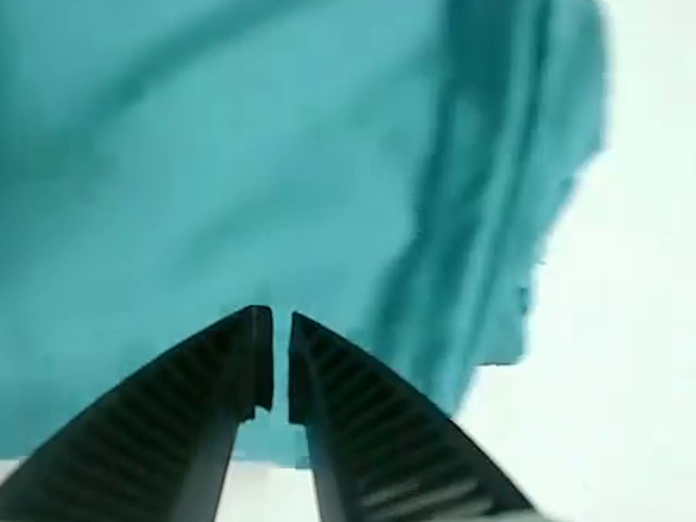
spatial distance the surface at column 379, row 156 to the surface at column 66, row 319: 92 mm
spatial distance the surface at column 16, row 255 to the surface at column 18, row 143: 27 mm
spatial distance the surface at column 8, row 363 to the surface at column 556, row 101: 156 mm
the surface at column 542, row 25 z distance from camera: 185 mm
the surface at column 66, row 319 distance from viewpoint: 174 mm
